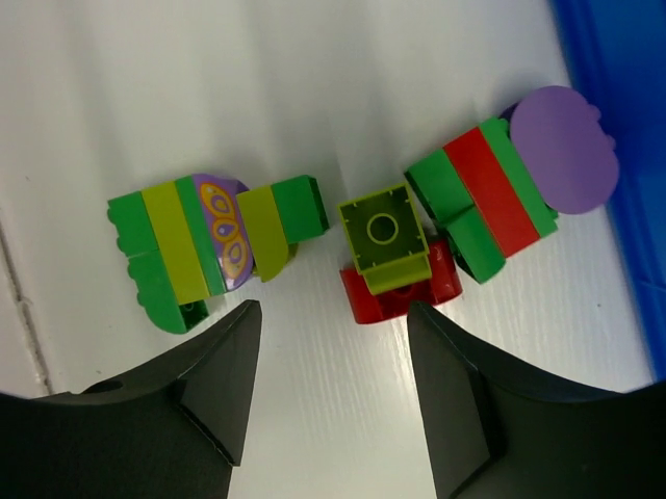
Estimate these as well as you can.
[request] If a tracker's offset is estimated x minus true x (rightward positive), and it put the estimate on the yellow-green lego near <160, 198> when the truth was the red lego near <370, 309>, is the offset negative or positive?
Options: negative | positive
[reply] negative
[request] If the picture were gradually cropped from its left side, which of the green lego near <297, 194> or the yellow-green lego near <160, 198> would survive longer?
Options: the yellow-green lego | the green lego
[reply] the green lego
[request] A robot computes the horizontal offset from the red lego near <370, 309> to the green brick near <200, 233> in image pixels, with x increasing rightward. Is that offset negative or positive?
Options: negative | positive
[reply] negative
